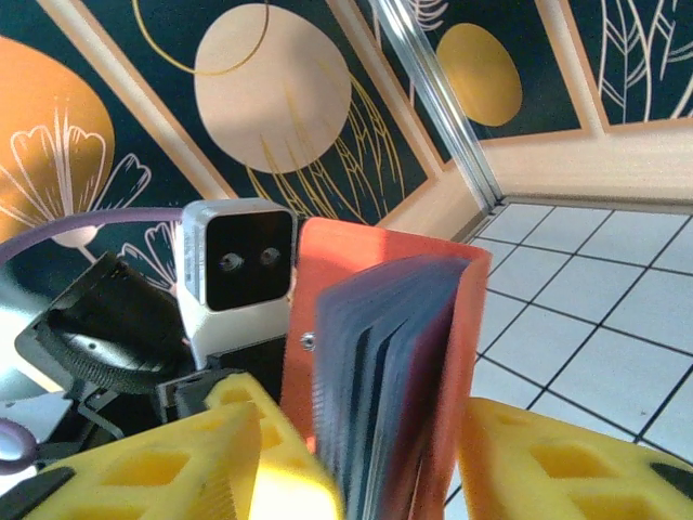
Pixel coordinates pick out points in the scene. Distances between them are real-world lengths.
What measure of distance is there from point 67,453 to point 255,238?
0.612 ft

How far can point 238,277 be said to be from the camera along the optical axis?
0.178 metres

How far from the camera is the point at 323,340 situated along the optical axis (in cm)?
10.0

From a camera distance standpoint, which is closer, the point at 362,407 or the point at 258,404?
the point at 362,407

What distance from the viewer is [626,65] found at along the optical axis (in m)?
0.511

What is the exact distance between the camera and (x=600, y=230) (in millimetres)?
602

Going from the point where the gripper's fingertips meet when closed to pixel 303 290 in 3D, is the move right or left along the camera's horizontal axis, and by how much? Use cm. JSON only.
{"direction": "left", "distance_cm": 1.9}

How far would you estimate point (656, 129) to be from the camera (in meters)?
0.531

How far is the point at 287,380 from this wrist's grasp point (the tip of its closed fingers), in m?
0.081

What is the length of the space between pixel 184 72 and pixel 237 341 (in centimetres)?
56.0

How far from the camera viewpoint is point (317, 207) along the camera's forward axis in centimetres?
73.7

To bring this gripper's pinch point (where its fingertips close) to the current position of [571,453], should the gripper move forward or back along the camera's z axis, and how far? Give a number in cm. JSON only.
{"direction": "back", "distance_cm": 2.3}

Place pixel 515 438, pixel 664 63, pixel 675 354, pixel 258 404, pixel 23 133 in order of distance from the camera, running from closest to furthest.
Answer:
1. pixel 515 438
2. pixel 258 404
3. pixel 675 354
4. pixel 664 63
5. pixel 23 133

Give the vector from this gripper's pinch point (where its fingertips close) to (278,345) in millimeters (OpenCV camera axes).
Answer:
(-32, 1, 97)

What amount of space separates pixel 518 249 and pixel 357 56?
1.364ft

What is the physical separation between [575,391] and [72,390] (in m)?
0.446

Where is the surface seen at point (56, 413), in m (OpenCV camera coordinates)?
(-0.185, 0.095, 0.270)

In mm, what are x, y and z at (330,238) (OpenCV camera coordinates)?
(-6, -10, 167)

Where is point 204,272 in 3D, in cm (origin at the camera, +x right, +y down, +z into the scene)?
(-5.5, 0.3, 16.7)

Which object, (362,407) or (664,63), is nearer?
(362,407)

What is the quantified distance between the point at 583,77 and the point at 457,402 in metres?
0.626

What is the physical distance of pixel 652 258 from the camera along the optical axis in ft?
1.680

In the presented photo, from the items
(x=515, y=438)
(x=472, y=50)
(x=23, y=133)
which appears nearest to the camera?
(x=515, y=438)

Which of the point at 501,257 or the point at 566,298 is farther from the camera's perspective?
the point at 501,257

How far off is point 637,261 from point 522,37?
34.0 centimetres

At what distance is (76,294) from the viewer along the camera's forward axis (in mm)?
209

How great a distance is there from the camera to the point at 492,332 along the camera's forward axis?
0.572 m
